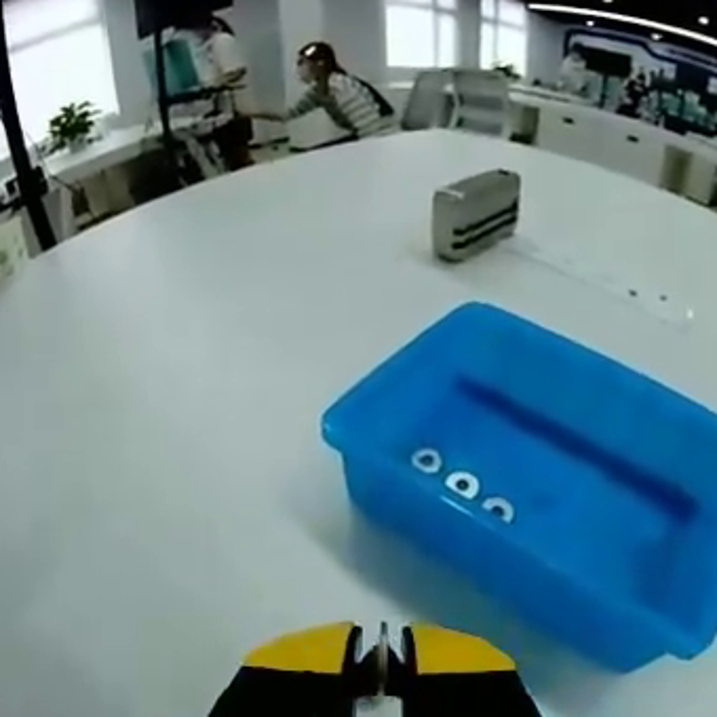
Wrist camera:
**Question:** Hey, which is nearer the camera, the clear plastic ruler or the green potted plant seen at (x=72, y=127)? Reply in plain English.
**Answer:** Going with the clear plastic ruler.

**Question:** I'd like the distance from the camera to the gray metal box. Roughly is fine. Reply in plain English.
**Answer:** 0.35 meters, roughly.

